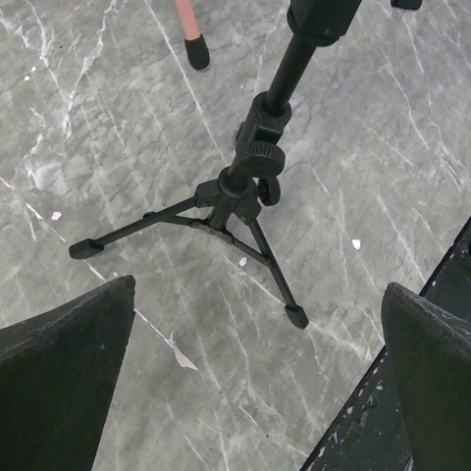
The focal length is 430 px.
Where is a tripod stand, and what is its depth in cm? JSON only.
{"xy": [314, 28], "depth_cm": 15.0}
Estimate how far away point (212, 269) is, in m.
0.331
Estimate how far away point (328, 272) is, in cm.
36.1
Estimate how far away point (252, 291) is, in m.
0.335
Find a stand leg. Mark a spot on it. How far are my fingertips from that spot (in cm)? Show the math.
Where the fingertips would meet: at (257, 288), depth ≈ 14.9 cm
Stand leg: at (86, 247), depth ≈ 29.8 cm
Forward = object depth − fingertip depth = 29.8 − 14.9 = 14.9 cm
Right of the fingertips ≈ -12.6 cm
Down from the fingertips ≈ -1.1 cm
Total distance = √(forward² + right² + down²) = √(14.9² + (-12.6)² + (-1.1)²) = 19.5 cm
